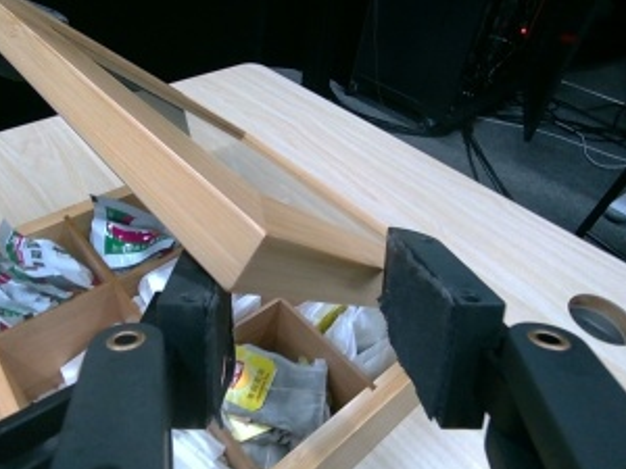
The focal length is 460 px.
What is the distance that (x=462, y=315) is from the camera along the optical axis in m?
0.071

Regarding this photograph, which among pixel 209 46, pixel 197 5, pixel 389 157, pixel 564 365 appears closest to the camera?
pixel 564 365

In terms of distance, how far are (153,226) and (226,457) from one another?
15.4 centimetres

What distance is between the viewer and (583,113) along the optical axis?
6.884 feet

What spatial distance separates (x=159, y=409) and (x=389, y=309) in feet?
0.185

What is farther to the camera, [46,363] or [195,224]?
[46,363]

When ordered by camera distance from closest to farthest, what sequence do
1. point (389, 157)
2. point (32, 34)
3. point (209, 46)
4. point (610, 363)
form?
point (32, 34) < point (610, 363) < point (389, 157) < point (209, 46)

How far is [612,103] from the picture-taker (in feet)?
6.769

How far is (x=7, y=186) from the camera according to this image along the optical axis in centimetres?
41.3

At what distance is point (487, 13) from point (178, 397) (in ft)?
5.847

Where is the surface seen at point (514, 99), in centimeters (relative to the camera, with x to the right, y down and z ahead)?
(89.3, -60.8, 211.6)

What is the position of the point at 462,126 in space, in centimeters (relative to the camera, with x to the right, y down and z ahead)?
(59.4, -43.8, 188.8)

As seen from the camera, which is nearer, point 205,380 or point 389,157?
point 205,380

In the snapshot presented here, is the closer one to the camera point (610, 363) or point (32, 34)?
point (32, 34)

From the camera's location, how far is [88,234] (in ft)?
0.981

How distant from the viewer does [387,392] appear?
22.5 cm

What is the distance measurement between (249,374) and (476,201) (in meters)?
0.335

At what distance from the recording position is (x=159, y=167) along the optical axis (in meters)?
0.081

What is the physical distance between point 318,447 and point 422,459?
4.25 inches

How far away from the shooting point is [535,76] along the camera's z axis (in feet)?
5.983

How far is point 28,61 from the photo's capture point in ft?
0.399

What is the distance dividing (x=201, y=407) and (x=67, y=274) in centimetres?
22.4

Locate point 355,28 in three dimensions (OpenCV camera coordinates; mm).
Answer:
(157, -776, 1719)
